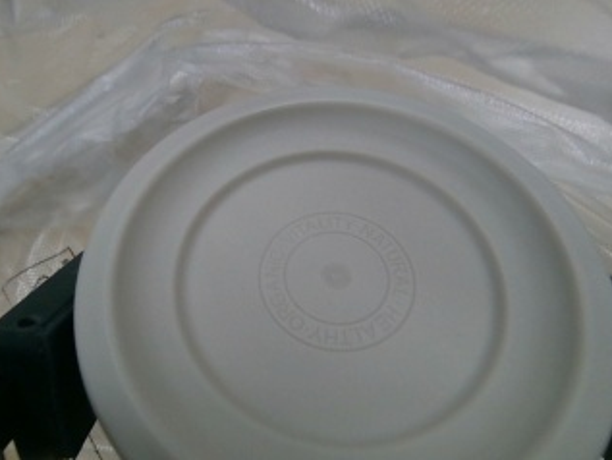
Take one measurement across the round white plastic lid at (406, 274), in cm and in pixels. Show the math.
Actual size: about 8.4 cm
Edges: (80, 274), (607, 274)
Apparent size = 607 - 80 = 527 px
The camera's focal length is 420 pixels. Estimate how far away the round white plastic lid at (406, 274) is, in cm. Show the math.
Depth = focal length * actual size / apparent size = 420 * 8.4 / 527 = 6.7 cm
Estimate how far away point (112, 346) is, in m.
0.06
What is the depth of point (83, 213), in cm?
17.9
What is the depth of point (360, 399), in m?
0.06
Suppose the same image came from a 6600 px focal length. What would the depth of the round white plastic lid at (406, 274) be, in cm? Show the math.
Depth = focal length * actual size / apparent size = 6600 * 8.4 / 527 = 105.2 cm
